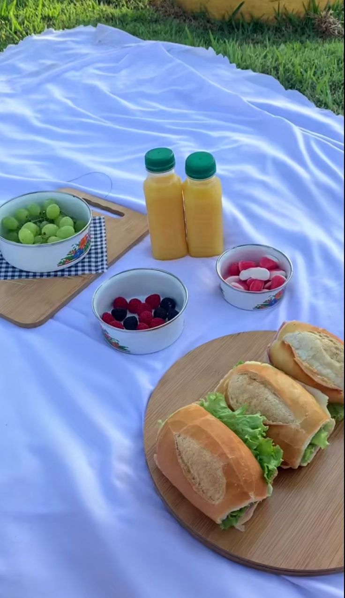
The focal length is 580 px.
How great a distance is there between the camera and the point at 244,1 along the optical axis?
1.57 metres

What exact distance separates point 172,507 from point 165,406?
5.2 inches

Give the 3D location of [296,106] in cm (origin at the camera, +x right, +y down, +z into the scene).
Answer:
(27, -42, 125)

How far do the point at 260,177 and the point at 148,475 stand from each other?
0.65m

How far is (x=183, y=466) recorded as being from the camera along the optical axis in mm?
537

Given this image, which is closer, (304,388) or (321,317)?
(304,388)

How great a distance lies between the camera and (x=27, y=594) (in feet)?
1.76

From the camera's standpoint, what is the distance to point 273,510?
0.54 metres

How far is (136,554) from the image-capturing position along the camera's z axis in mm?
550

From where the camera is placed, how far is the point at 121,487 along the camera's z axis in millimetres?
604

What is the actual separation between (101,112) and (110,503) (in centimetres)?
102

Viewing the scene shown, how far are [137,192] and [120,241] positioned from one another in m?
0.17

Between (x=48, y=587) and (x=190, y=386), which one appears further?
(x=190, y=386)

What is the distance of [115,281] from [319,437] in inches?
14.4

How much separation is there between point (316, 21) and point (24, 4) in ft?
3.56

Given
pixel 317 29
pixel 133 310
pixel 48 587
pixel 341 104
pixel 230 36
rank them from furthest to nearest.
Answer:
pixel 230 36 → pixel 317 29 → pixel 341 104 → pixel 133 310 → pixel 48 587

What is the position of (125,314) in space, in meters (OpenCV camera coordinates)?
(-0.06, 0.02, 0.77)

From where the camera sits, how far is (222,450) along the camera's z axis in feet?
1.66

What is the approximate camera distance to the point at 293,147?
112cm

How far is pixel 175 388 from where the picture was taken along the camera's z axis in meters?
0.68

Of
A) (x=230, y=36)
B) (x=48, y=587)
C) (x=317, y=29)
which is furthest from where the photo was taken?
(x=230, y=36)

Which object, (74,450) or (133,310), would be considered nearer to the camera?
(74,450)

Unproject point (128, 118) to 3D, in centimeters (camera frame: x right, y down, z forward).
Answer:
(-10, -41, 132)
